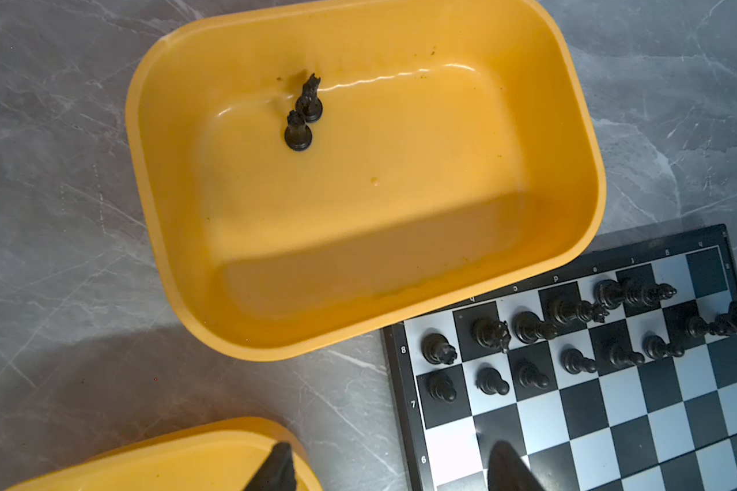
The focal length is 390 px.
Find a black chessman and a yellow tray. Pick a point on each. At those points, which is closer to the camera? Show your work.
Black chessman: at (532, 328), depth ≈ 24.9 cm
Yellow tray: at (443, 194), depth ≈ 27.5 cm
Depths: 24.9 < 27.5
Closer to the camera: black chessman
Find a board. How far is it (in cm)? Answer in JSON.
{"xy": [647, 446], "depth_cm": 27.0}
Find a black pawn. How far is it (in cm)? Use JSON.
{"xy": [490, 381], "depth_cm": 24.3}
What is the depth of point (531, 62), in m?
0.26
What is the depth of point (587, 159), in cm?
23.3
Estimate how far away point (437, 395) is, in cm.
23.7
